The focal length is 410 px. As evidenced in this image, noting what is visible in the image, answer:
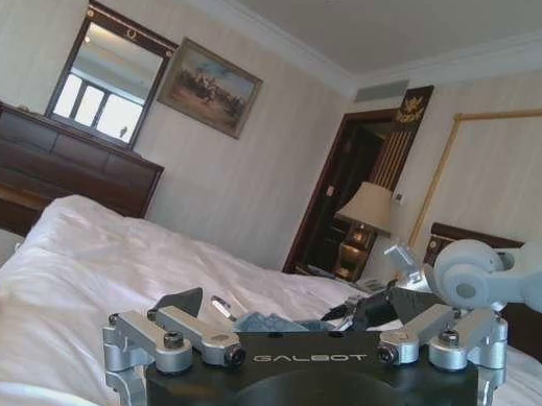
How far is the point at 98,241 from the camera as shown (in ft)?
3.413

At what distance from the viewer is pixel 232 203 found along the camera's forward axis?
3907 millimetres

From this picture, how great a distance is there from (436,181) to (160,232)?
204.1cm

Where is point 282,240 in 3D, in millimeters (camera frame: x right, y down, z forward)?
(116, 380, 4150)

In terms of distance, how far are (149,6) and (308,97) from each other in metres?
1.646

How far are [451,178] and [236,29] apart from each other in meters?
2.294

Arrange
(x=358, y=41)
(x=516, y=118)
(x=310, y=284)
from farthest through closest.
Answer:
(x=358, y=41), (x=516, y=118), (x=310, y=284)

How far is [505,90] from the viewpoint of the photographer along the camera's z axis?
261.0cm

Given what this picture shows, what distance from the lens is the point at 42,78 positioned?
319.9 centimetres

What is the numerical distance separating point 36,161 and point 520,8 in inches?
127.40

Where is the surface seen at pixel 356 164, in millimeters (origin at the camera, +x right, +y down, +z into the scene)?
(861, -386, 4137)

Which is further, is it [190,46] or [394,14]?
[190,46]

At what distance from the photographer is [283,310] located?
108.2cm

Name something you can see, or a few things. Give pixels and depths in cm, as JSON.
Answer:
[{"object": "sheet", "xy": [75, 270], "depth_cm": 71.7}]

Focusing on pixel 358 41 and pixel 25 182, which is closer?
pixel 25 182

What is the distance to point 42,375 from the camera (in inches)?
14.38

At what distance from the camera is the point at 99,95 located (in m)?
3.346

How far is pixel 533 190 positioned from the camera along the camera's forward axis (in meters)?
2.224
